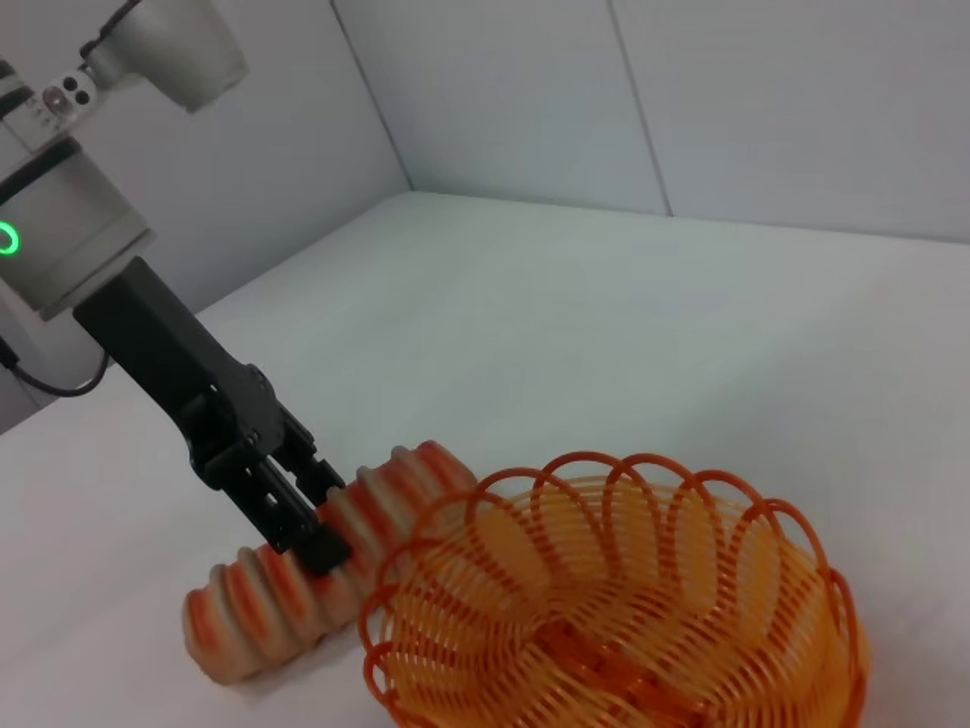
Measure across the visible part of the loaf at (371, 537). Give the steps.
Actual size ≈ 15.4 cm
Endpoints: (191, 657), (469, 472)
Size in pixels = √((469 − 191)² + (657 − 472)²) = 334 px
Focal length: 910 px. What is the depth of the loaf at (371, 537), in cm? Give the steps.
Depth = focal length × actual size ÷ size in pixels = 910 × 15.4 ÷ 334 = 42.0 cm
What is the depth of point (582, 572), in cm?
38.4
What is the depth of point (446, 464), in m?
0.46
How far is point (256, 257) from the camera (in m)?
1.04
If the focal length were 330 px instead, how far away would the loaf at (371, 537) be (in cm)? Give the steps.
Depth = focal length × actual size ÷ size in pixels = 330 × 15.4 ÷ 334 = 15.2 cm
